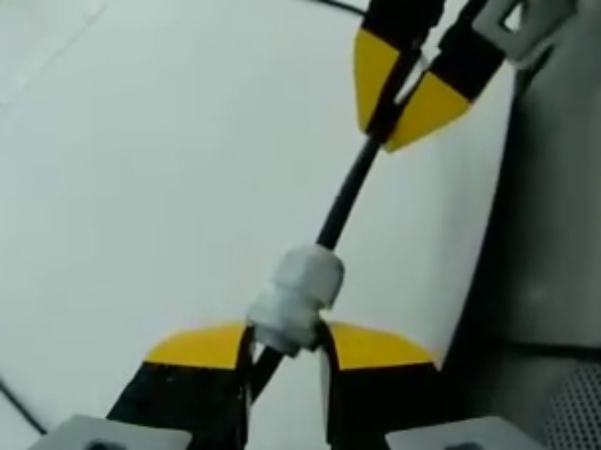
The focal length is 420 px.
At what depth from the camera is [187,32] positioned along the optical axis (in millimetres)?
423

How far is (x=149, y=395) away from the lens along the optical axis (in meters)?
0.08

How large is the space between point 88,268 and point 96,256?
0.01m

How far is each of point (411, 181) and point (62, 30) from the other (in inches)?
22.59

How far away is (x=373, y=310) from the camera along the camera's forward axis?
0.774 ft

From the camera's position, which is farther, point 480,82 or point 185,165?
point 185,165

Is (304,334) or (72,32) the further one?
(72,32)

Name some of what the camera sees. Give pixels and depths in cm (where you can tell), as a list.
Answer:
- table [139, 115]: 36.5 cm
- black cable [348, 195]
- white cable gland [294, 292]

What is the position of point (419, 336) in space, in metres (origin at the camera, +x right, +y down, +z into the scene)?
(0.065, 0.063, 0.222)

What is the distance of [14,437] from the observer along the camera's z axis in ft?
0.75

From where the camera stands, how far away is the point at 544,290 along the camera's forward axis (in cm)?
21.1

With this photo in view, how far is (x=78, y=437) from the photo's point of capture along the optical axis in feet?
0.20

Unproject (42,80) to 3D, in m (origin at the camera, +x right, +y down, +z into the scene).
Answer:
(-0.342, -0.176, 0.456)

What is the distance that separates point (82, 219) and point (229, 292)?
15.4 centimetres

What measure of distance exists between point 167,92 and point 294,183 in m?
0.18

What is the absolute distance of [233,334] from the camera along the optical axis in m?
0.11

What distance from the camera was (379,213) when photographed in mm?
264

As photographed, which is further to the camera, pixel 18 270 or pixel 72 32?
pixel 72 32
